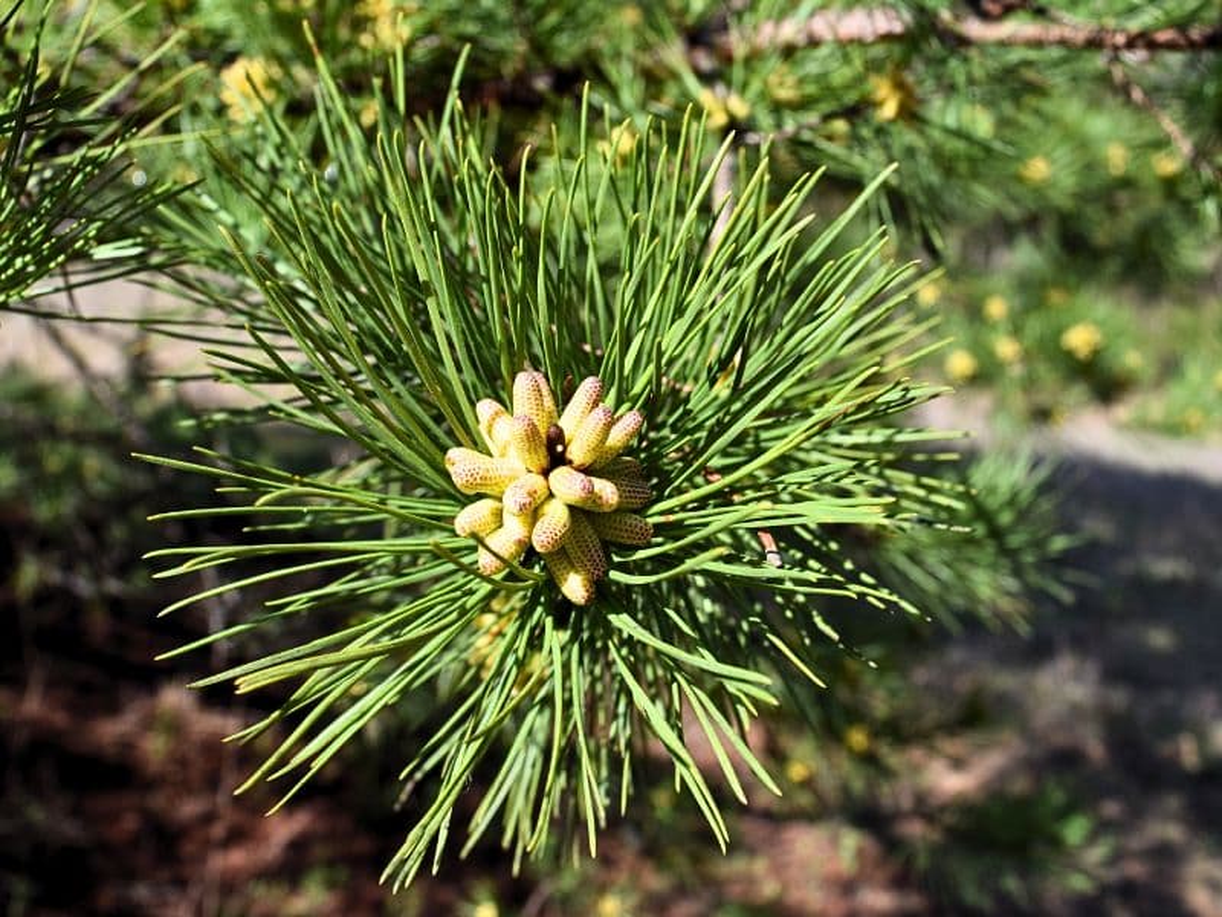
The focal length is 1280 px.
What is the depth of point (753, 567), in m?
0.21
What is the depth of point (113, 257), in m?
0.24
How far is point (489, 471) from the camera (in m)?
0.20
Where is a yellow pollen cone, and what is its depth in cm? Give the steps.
Position in the image: (481, 471)
Endpoints: (446, 465), (521, 476)
Span in pixels = √((521 − 446)² + (476 − 465)²) = 76 px
Physical span ≈ 1.2 cm
Distance = focal length × physical span ÷ span in pixels = 1280 × 1.2 ÷ 76 = 20.2 cm
